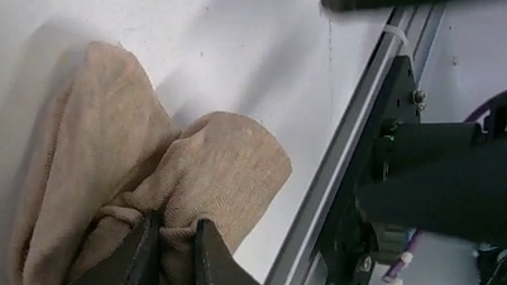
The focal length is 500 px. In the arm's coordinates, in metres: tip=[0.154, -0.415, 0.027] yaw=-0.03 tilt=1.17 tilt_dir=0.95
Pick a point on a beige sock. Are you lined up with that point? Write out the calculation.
Beige sock: at (211, 166)
Where the gripper would land, going straight down: (128, 222)
Error right in the image ≈ 0.003 m
Error up in the image ≈ 0.018 m
Image right, in the arm's axes = (cos(yaw), sin(yaw)) = (cos(-0.03), sin(-0.03)) = (1.000, -0.030)
Image up, in the arm's axes = (-sin(yaw), cos(yaw)) = (0.030, 1.000)
Move = error right × image right + error up × image up = 0.003 × (1.000, -0.030) + 0.018 × (0.030, 1.000) = (0.004, 0.018) m
New position = tip + move = (0.154, -0.415) + (0.004, 0.018) = (0.158, -0.397) m
Length of the move = √(0.004² + 0.018²) = 0.018 m
Lined up (within 0.02 m)? 0.018 < 0.02, so yes
